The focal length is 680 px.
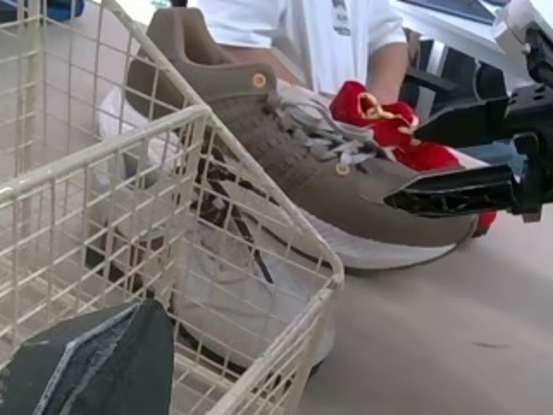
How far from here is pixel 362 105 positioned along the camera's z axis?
55.3cm

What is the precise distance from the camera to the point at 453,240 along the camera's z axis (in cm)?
46.7

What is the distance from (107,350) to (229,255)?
0.27m

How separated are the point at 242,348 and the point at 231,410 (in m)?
0.14

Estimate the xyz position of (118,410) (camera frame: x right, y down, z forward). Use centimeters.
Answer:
(-1.7, 2.1, 7.2)

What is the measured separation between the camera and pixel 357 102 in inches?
21.36

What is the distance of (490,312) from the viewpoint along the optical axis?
17.36 inches

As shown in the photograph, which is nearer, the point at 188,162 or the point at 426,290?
the point at 188,162

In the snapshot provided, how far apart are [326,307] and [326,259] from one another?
0.059 ft

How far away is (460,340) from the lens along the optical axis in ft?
1.33

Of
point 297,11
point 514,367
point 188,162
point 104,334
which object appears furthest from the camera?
point 297,11

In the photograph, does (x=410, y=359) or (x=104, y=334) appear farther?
(x=410, y=359)

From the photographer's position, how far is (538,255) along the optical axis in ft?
1.75

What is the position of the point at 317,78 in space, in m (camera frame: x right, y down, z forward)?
(0.069, -0.208, 1.126)

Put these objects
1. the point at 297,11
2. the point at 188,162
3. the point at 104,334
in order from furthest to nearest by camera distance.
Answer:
the point at 297,11 → the point at 188,162 → the point at 104,334

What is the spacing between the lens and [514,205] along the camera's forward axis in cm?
36.0

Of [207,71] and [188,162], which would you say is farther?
[207,71]

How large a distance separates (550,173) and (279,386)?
0.18m

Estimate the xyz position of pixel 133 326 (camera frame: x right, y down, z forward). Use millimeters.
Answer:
(-17, 15, 84)

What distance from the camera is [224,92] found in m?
0.45

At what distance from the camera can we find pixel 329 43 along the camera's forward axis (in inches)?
45.22

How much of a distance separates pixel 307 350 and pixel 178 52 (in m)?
0.26

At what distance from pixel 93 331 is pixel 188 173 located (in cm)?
22.1
